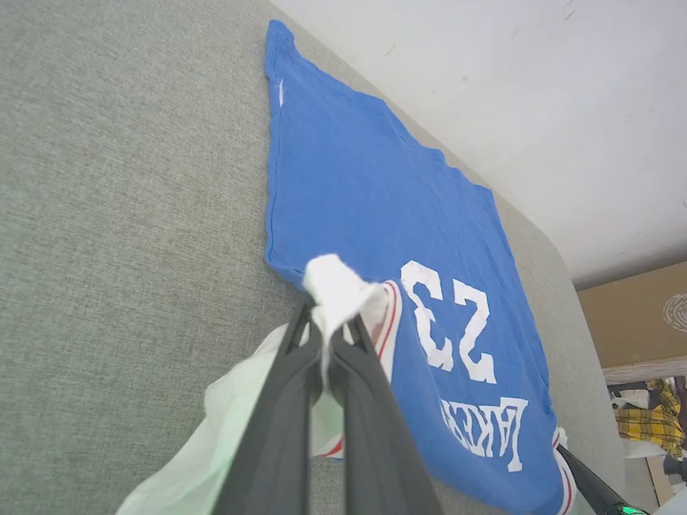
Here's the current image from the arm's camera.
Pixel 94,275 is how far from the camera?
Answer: I'd say 14.7 cm.
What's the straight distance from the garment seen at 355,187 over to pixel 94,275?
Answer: The distance is about 18.1 cm.
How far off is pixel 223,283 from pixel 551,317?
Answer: It comes to 46.8 cm.
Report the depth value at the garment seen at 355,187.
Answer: 27.2 cm from the camera.
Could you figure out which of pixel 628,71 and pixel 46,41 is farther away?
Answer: That's pixel 628,71.
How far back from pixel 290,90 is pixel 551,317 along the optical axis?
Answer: Pixel 551,317 is 22.1 cm farther back.
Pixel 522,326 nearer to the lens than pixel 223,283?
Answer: No
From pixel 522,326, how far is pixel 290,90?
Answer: I get 32.8 cm.
